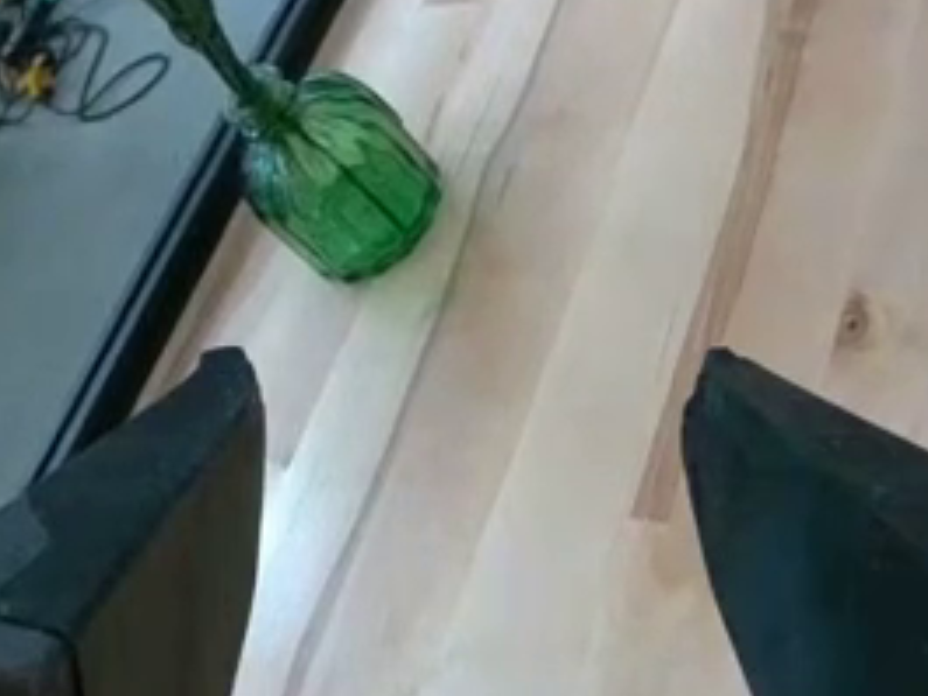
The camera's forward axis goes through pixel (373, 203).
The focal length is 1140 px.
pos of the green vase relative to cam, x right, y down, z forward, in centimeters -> [-1.1, -0.6, 41.2]
